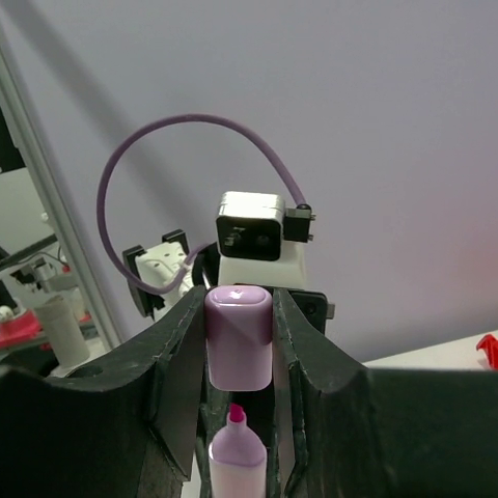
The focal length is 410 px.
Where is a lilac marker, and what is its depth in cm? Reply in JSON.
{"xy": [238, 310], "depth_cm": 13.0}
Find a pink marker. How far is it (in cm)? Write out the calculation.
Pixel: (238, 453)
Endpoints: (209, 450), (266, 450)
Size in pixels = 266 - 209 = 57 px
Actual size ≈ 2.2 cm
Distance from the camera = focal length · actual size / size in pixels = 410 · 2.2 / 57 = 15.8 cm
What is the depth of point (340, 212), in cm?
75.4
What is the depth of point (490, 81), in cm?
69.8
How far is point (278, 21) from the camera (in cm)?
66.3
